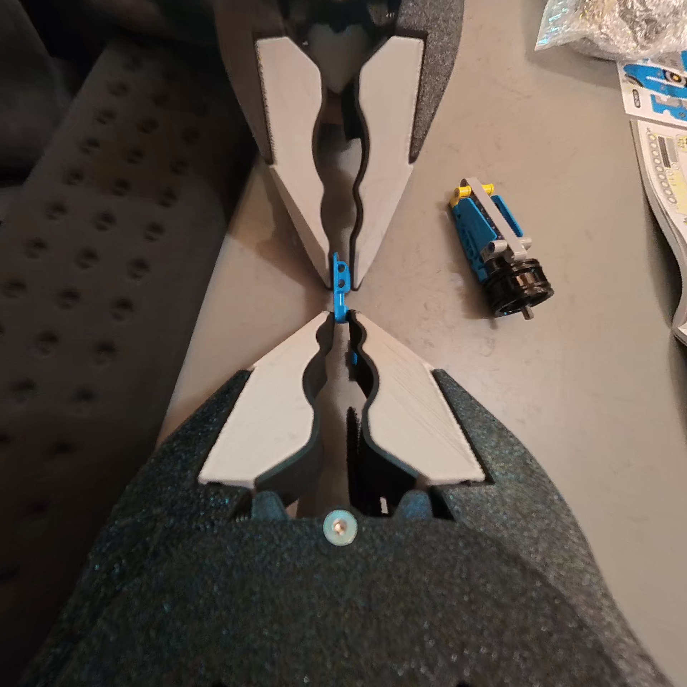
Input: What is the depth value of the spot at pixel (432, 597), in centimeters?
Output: 4.3 cm
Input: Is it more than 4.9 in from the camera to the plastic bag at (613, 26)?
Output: yes
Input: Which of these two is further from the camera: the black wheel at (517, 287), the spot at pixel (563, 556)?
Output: the black wheel at (517, 287)
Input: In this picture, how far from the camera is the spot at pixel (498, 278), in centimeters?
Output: 16.1 cm
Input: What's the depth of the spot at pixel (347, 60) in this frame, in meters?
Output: 0.130 m
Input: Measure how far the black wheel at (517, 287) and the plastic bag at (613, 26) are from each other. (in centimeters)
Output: 25.5 cm
